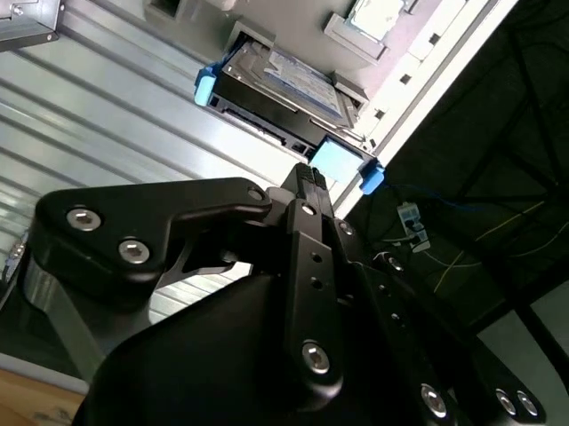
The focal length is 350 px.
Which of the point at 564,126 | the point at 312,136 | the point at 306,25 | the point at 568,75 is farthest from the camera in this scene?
the point at 564,126

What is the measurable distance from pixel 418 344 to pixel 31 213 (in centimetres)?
49.2

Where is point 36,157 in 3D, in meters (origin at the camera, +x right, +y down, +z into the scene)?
(-0.277, -0.060, 0.389)

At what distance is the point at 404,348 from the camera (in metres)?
0.08

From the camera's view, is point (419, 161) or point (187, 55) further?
point (419, 161)

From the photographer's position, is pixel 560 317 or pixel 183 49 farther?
pixel 560 317

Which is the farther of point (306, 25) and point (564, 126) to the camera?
point (564, 126)

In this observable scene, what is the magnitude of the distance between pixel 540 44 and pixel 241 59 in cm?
121.3

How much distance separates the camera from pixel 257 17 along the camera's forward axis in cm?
30.0

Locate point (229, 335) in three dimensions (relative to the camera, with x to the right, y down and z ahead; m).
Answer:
(-0.011, 0.025, 0.070)

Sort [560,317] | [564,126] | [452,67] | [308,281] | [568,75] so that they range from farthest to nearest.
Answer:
[560,317] > [564,126] > [568,75] > [452,67] > [308,281]

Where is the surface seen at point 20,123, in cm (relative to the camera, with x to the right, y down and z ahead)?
(-27.8, -9.3, 36.9)

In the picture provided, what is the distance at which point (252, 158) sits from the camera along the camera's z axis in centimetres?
38.1

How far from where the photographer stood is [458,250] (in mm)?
1443

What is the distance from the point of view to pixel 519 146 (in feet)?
3.91

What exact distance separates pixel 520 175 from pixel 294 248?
1.44 m

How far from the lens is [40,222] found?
2.68 inches

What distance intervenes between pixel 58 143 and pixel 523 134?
1326mm

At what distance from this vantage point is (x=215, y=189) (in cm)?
10.6

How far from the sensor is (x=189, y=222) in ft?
0.30

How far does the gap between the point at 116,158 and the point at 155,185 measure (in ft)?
1.09

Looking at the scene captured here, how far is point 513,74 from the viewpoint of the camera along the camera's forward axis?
42.44 inches

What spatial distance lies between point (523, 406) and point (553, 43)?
4.357 ft
